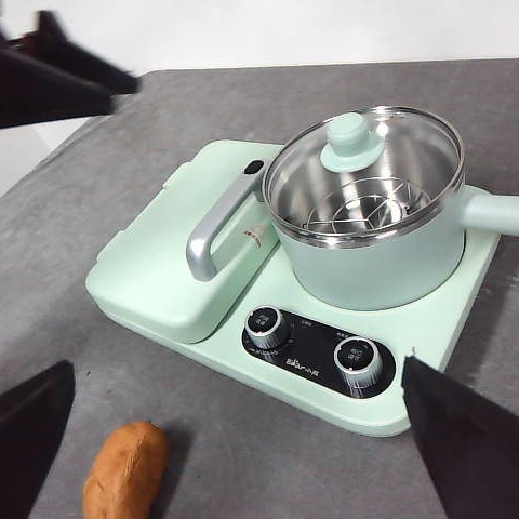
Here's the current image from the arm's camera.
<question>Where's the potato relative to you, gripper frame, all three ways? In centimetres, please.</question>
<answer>Left 9.2cm, down 23.6cm, forward 19.2cm.</answer>
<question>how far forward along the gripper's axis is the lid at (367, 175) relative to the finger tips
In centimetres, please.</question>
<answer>28.3cm.</answer>
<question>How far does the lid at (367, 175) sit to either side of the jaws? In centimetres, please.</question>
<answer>Right 10.3cm.</answer>
